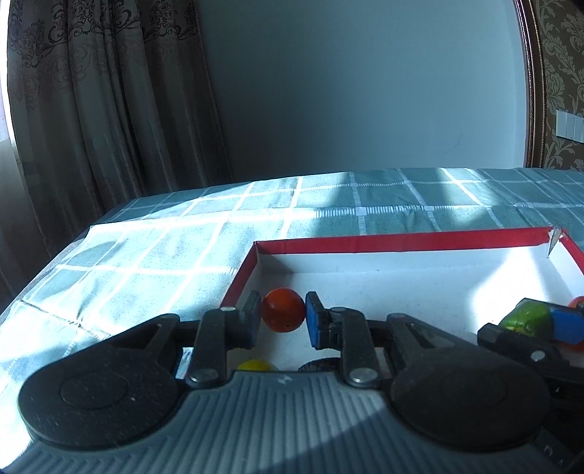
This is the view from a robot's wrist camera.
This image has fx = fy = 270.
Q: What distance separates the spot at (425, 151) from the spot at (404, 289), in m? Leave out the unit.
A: 0.831
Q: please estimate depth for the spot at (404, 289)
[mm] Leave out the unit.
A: 205
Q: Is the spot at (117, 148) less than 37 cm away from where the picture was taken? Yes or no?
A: No.
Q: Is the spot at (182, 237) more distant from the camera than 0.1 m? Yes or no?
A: Yes.
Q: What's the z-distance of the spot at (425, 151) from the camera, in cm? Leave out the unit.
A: 85.1
